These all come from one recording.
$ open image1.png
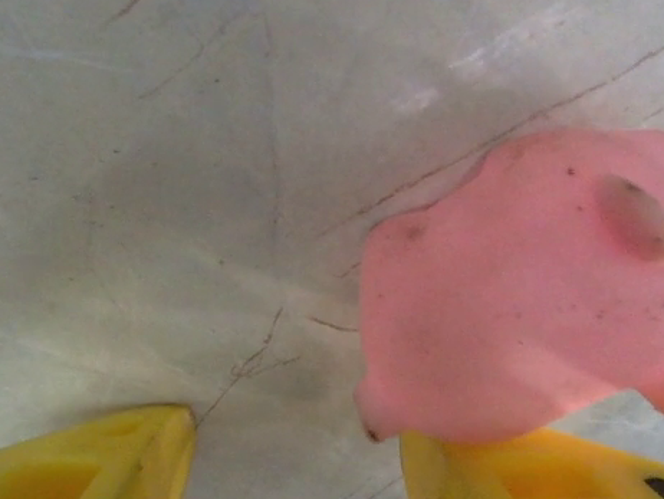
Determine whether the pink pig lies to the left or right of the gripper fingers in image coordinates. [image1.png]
Right
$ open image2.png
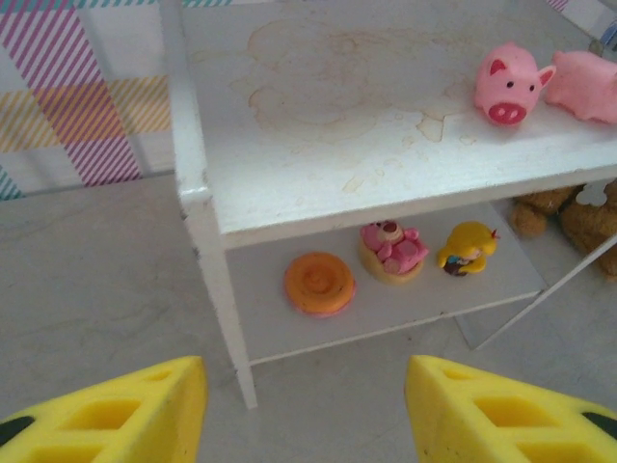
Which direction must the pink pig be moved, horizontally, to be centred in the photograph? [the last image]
Left
